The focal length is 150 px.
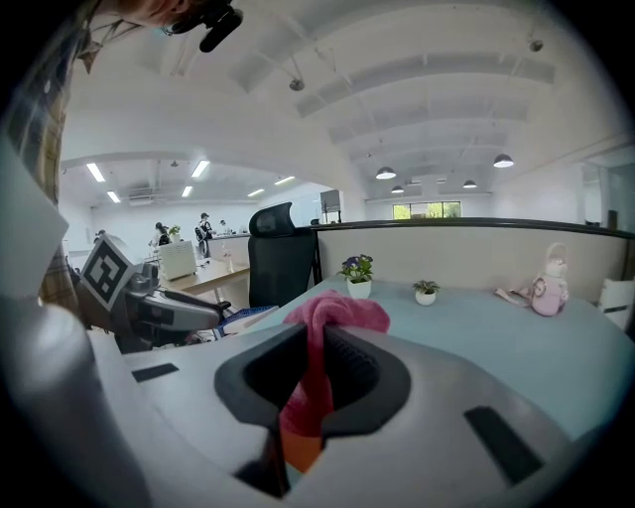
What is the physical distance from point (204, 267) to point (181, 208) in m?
4.54

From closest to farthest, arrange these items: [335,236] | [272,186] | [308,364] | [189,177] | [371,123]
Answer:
[308,364] → [335,236] → [371,123] → [189,177] → [272,186]

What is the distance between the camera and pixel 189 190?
384.2 cm

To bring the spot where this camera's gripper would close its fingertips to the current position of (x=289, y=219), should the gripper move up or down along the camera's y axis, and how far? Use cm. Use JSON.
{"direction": "up", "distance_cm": 19.6}

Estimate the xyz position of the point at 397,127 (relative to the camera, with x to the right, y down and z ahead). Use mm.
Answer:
(1976, -3059, 2832)

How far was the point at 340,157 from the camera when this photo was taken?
4321 millimetres

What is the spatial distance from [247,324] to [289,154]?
10.885 feet

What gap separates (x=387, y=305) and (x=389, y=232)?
0.28m

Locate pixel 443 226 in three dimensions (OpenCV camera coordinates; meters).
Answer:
(0.446, -0.083, 0.438)

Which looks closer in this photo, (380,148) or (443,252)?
(443,252)

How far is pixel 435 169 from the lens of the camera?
12.967 feet

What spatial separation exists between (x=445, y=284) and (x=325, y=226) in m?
0.58

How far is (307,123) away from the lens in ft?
9.78

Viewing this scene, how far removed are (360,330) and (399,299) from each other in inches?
17.80

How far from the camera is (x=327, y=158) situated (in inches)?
153.53

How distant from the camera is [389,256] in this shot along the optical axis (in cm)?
57.2

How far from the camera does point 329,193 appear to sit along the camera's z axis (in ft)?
17.17

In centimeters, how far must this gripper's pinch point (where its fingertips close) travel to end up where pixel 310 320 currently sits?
0.6

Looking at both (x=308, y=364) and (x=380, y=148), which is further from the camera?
(x=380, y=148)

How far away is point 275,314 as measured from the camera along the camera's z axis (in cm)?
45.3

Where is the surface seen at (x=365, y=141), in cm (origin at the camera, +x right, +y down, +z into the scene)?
(133.7, -306.2, 355.3)

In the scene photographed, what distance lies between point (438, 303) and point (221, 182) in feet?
19.42

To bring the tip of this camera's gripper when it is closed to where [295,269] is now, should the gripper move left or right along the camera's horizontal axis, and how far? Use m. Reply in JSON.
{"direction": "left", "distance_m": 0.104}

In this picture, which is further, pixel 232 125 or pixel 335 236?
pixel 232 125

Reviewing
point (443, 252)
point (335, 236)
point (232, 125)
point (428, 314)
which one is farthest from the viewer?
point (232, 125)

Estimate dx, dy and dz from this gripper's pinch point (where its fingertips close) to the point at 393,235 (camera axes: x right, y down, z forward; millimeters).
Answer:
(303, -110, 443)

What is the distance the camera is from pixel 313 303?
10.9 cm
